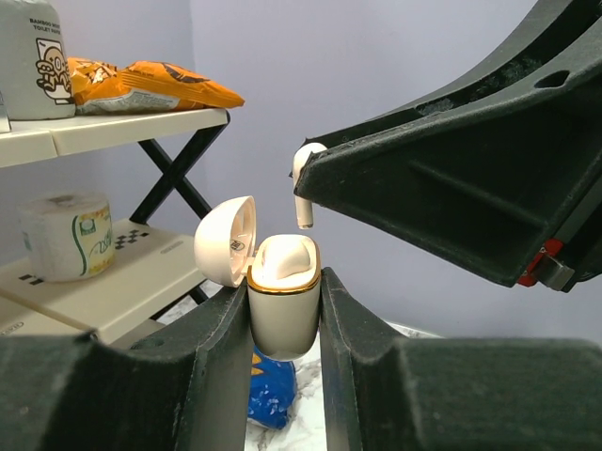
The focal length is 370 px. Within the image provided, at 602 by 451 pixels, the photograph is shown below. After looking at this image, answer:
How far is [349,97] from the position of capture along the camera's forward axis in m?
0.690

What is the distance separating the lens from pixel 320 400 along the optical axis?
583mm

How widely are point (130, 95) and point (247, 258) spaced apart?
33.2cm

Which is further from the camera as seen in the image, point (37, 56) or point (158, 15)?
point (158, 15)

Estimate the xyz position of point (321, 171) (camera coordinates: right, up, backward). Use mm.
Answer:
(6, 19, -119)

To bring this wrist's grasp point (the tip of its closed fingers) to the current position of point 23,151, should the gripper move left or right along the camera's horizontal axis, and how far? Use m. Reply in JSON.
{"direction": "left", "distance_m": 0.208}

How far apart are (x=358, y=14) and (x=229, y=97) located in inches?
12.71

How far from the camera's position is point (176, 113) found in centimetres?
41.9

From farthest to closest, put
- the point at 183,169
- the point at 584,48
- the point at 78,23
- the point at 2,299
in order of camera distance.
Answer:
the point at 78,23 → the point at 183,169 → the point at 2,299 → the point at 584,48

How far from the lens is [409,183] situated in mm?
121

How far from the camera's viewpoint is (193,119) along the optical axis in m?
0.435

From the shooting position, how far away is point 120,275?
48.5 centimetres

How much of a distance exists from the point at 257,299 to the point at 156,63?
381mm

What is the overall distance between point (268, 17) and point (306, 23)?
0.265ft

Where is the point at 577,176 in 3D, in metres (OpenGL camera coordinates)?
(0.084, 0.017, -0.112)

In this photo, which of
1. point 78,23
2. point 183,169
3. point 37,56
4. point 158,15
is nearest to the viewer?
point 37,56

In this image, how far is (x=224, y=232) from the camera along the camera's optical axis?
104 mm

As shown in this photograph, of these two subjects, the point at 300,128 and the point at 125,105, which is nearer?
the point at 125,105

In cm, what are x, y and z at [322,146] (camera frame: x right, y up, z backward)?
(0.7, 3.0, -13.0)

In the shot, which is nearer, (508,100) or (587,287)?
(508,100)

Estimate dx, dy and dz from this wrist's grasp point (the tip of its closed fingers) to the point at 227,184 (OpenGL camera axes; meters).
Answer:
(-0.176, 0.127, -0.732)

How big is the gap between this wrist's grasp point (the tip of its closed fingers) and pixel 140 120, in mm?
301

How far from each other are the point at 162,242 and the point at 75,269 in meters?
0.137

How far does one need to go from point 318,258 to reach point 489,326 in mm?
730

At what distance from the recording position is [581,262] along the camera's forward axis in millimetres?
120

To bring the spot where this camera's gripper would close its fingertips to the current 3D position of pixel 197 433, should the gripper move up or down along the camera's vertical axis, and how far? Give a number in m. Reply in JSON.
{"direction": "down", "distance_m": 0.018}

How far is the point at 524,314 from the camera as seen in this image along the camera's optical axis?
69.2cm
